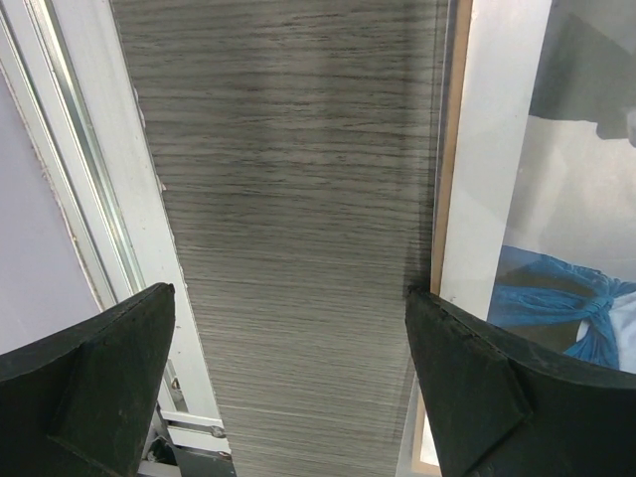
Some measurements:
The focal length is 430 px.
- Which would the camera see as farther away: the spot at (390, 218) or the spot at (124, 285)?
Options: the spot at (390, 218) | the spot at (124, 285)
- the spot at (124, 285)
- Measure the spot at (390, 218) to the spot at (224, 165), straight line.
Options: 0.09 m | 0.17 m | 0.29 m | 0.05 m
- 0.05 m
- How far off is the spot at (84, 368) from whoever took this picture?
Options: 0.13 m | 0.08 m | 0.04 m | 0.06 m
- 0.08 m
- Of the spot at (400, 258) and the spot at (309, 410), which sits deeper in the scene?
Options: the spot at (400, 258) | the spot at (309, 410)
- the spot at (309, 410)
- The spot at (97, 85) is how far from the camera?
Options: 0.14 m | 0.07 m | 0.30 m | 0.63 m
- 0.14 m
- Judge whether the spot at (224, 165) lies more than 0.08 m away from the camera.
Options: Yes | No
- Yes
